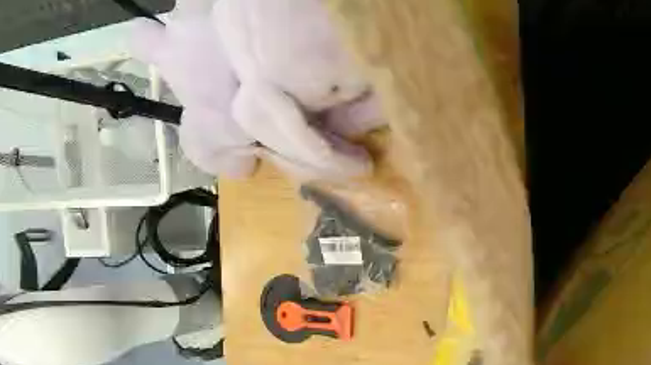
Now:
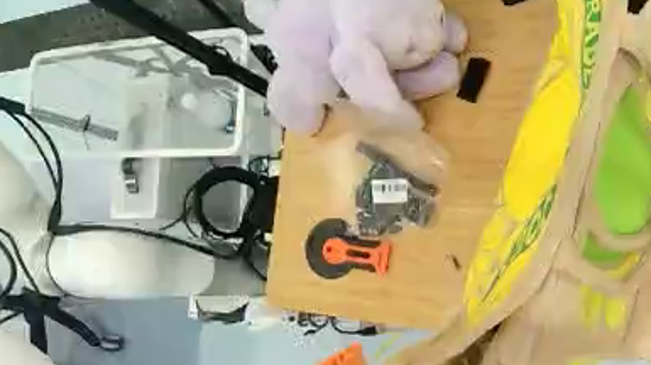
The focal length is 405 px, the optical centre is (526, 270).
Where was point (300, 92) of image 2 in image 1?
[214, 137]
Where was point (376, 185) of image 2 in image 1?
[324, 244]
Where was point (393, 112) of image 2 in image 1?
[322, 166]
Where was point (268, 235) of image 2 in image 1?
hidden
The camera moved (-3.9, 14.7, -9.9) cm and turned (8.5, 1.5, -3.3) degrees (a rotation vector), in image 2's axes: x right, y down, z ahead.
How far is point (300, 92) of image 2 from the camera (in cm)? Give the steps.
Same point in image 1: (214, 137)
Lens distortion: small
Without the rotation = (214, 137) rotated by (-8.5, -1.5, 3.3) degrees = (216, 182)
Shift in y = 182 - 92 = 90 px
Pixels from centre = 182 - 270 = -88 px
Depth = (focal length × move down - pixels from centre × move ahead) / shift = (405 × 14.7 - (-88) × (-9.9)) / 90 = (5953.5 - 871.2) / 90 = 5082.3 / 90 = 56.5 cm
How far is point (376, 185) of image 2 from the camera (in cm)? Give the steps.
Same point in image 1: (324, 244)
Lens distortion: small
Without the rotation = (324, 244) rotated by (-8.5, -1.5, 3.3) degrees = (311, 292)
Shift in y = 292 - 185 = 107 px
Pixels from centre = 292 - 270 = 22 px
Depth = (focal length × move down - pixels from centre × move ahead) / shift = (405 × 14.7 - 22 × (-9.9)) / 107 = (5953.5 - (-217.8)) / 107 = 6171.3 / 107 = 57.7 cm
